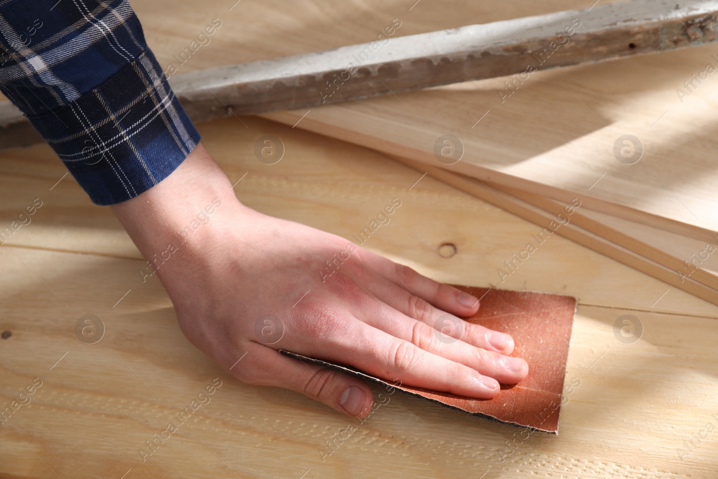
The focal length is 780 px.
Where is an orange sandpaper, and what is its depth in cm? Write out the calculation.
Location: (532, 344)
Opposite edges: (284, 353), (569, 342)
Size in the image = sqrt((569 - 284)^2 + (353 - 342)^2) = 285 px
True size ≈ 15.1 cm
Depth = focal length * true size / size in the image = 780 * 15.1 / 285 = 41.3 cm
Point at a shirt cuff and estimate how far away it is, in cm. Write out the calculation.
Location: (121, 133)
Opposite edges: (63, 161), (180, 105)
Size in the image = sqrt((180 - 63)^2 + (161 - 105)^2) = 130 px
True size ≈ 6.8 cm
Depth = focal length * true size / size in the image = 780 * 6.8 / 130 = 40.8 cm
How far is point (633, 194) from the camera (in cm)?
43.5
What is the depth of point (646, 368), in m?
0.407
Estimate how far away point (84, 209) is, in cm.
50.2
